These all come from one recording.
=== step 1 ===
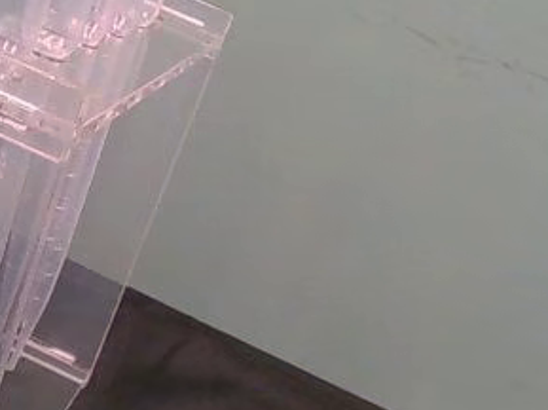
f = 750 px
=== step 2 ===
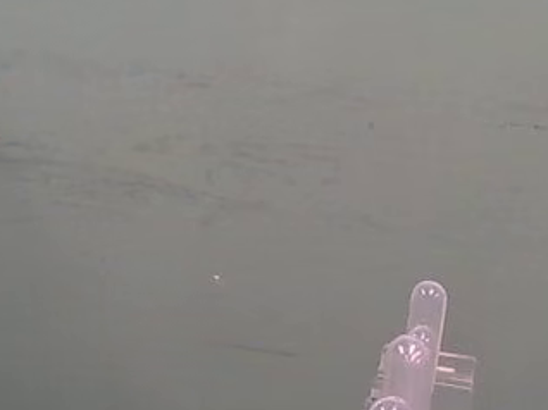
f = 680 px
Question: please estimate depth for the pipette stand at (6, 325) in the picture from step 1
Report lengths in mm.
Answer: About 176 millimetres

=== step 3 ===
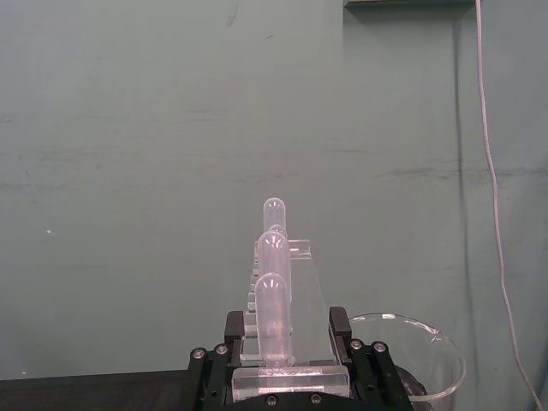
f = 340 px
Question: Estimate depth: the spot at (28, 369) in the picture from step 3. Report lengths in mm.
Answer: About 809 millimetres

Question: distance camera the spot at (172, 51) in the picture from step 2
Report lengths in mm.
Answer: About 813 millimetres

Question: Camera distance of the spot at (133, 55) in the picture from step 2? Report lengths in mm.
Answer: About 830 millimetres

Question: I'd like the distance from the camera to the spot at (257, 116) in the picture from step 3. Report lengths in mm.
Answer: About 657 millimetres

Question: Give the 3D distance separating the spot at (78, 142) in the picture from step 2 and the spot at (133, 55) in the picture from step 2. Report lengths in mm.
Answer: About 131 millimetres

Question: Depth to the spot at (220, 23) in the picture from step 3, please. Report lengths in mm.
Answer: About 615 millimetres

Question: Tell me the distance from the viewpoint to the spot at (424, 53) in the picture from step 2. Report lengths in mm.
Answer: About 722 millimetres

